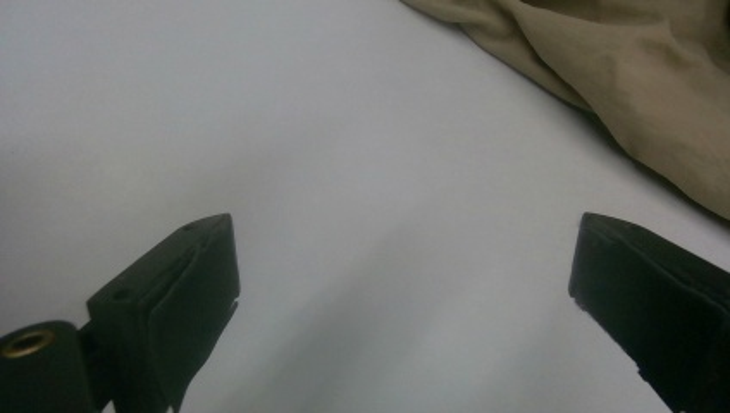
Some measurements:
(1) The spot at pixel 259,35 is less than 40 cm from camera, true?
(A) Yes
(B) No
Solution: A
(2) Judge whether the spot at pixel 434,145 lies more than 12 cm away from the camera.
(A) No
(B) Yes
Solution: B
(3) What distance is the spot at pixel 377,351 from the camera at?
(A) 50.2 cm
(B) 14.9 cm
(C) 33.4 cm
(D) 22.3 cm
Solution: B
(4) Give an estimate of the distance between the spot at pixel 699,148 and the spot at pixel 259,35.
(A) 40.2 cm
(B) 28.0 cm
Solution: B
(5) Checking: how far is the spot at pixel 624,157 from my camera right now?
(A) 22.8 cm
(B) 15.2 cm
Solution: A
